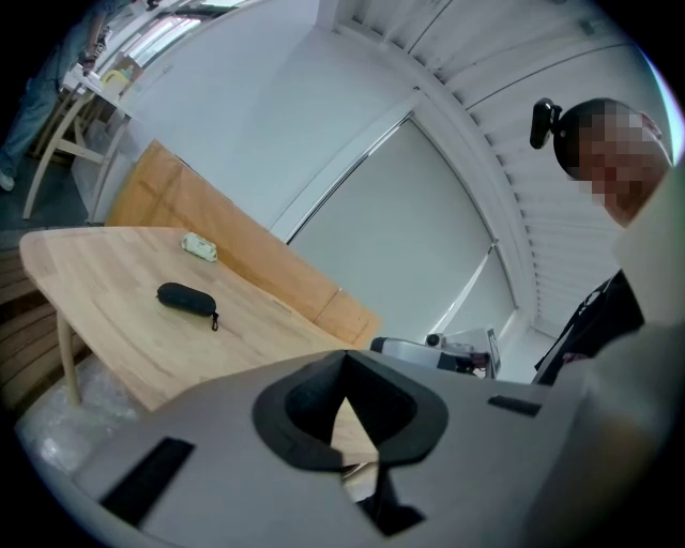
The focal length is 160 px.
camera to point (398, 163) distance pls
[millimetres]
1093 millimetres.
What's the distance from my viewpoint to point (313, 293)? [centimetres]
89.8 centimetres.
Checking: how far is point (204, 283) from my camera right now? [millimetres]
476 millimetres.
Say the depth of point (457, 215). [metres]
1.328 metres.
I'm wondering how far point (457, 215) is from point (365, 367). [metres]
1.770 metres.
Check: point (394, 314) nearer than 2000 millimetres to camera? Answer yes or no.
Yes.
